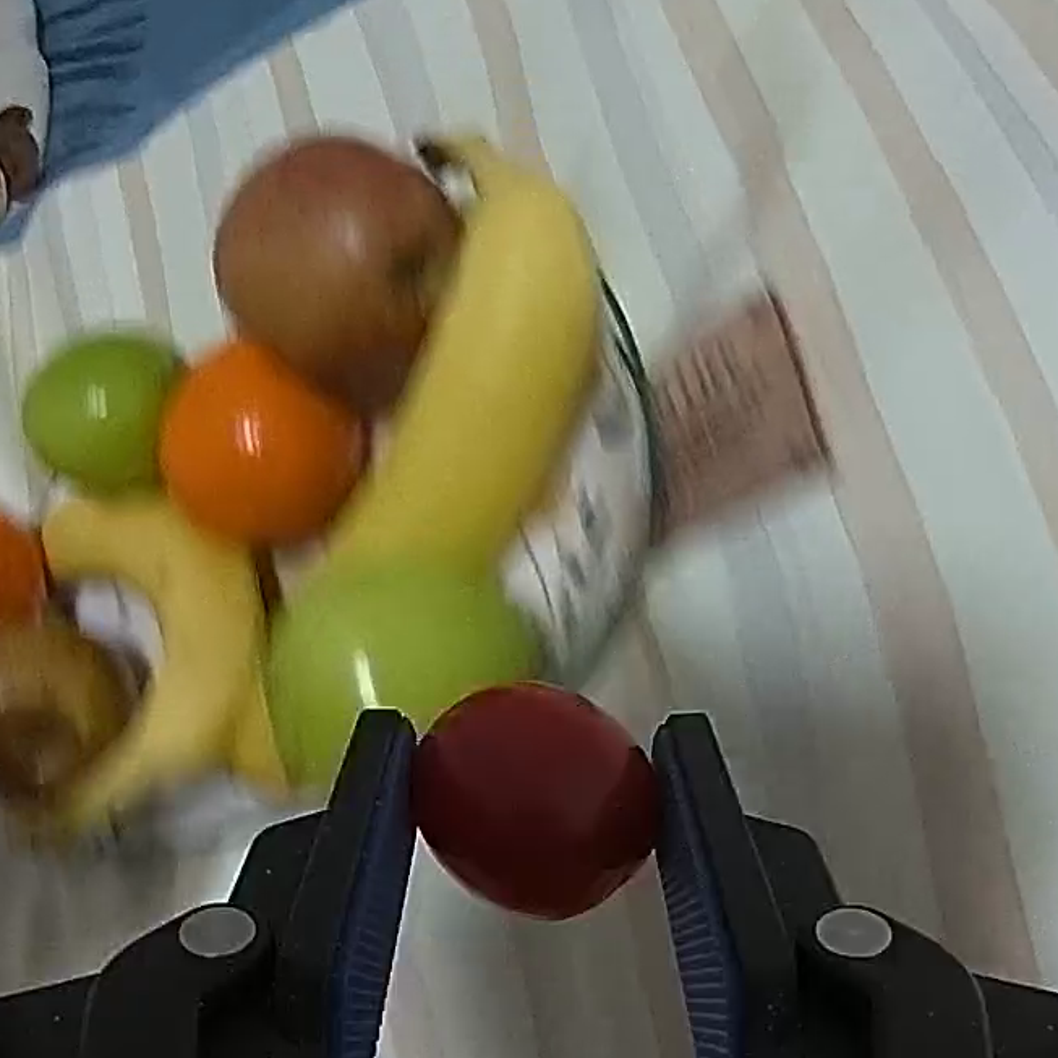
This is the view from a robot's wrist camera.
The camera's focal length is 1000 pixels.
[request] If the camera's view of one object were obstructed by the other after lining them up, which would be doing the obstructing, the red fruit located at (535, 799) or the banana?
(A) the banana
(B) the red fruit
[reply] B
[request] A horizontal line sweeps up the photo from the bottom edge. Which of the red fruit located at (535, 799) or the banana does it touch first?
(A) the red fruit
(B) the banana
[reply] A
